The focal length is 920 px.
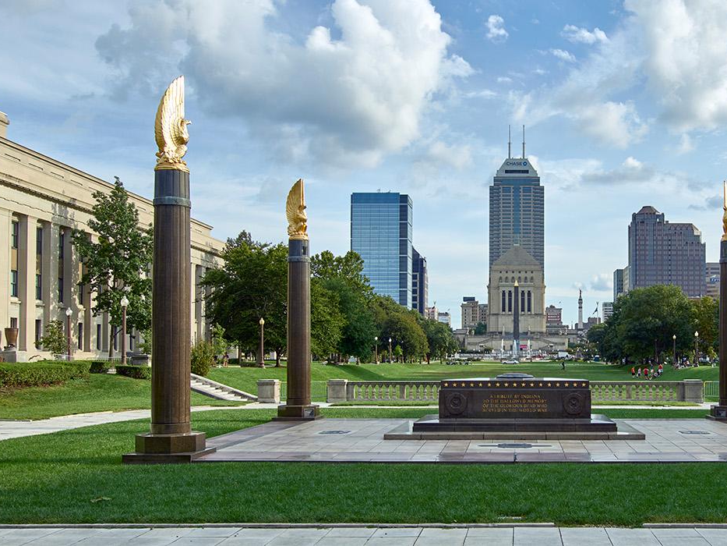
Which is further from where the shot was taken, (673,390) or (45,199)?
(45,199)

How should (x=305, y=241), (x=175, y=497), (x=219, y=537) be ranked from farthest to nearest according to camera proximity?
(x=305, y=241)
(x=175, y=497)
(x=219, y=537)

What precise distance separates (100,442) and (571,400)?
10665mm

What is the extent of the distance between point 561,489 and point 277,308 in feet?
209

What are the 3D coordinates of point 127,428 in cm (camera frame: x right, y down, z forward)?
(-623, 420, 2621)

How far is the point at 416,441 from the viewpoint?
20.5m

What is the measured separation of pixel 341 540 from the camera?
997 centimetres

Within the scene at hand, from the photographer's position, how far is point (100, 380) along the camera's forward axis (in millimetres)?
49565

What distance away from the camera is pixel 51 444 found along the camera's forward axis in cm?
2101

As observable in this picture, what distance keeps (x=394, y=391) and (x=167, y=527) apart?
28.1 meters

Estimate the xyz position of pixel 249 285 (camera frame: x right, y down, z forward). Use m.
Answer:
(-8.80, 0.96, 75.78)

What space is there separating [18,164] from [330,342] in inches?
1040

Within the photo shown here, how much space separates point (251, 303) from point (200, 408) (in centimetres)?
3893

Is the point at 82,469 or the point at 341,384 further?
the point at 341,384

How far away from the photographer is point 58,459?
18.0 meters

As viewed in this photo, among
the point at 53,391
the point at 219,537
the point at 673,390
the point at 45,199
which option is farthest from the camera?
the point at 45,199

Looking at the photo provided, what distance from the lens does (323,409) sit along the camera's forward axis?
33.1m

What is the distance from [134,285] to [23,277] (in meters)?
6.77

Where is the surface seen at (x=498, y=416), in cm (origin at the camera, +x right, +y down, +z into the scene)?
(327, 348, 2200)

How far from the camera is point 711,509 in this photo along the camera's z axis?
10903 millimetres

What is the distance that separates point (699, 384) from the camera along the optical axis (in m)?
35.8

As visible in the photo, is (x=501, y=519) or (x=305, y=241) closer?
(x=501, y=519)

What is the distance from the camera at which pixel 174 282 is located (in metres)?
17.7
